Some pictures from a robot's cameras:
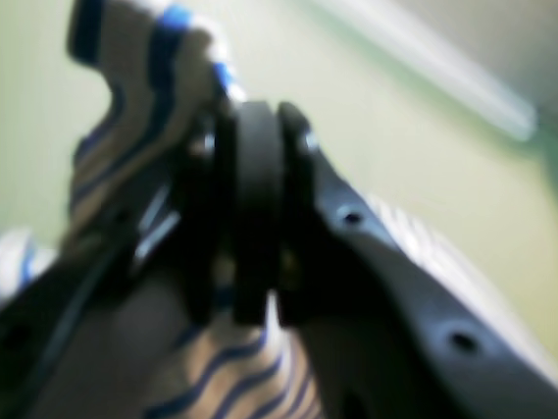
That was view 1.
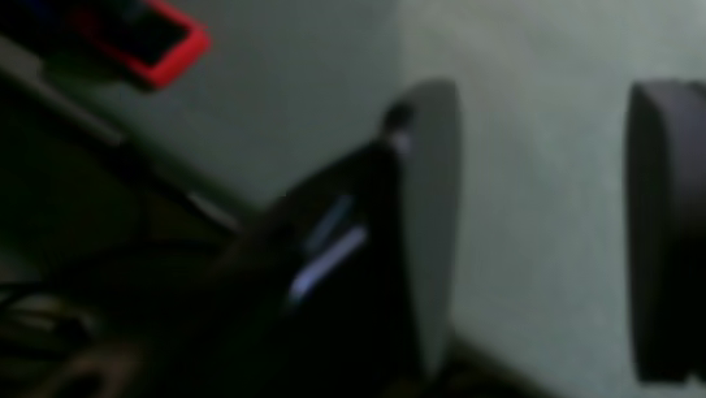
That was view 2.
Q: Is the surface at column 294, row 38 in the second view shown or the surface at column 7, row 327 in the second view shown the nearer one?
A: The surface at column 294, row 38 in the second view shown and the surface at column 7, row 327 in the second view shown differ in depth, and the closer of them is the surface at column 294, row 38 in the second view shown.
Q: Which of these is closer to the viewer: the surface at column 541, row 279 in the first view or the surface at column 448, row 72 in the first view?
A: Of the surface at column 541, row 279 in the first view and the surface at column 448, row 72 in the first view, the shallower in depth is the surface at column 541, row 279 in the first view.
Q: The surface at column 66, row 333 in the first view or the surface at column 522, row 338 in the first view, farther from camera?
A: From the camera's viewpoint, the farther of the surface at column 66, row 333 in the first view and the surface at column 522, row 338 in the first view is the surface at column 522, row 338 in the first view.
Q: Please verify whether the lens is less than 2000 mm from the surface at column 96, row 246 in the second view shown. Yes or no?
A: yes
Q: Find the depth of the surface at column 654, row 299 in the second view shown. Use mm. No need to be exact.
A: Looking through the camera, the surface at column 654, row 299 in the second view shown is about 91 mm away.
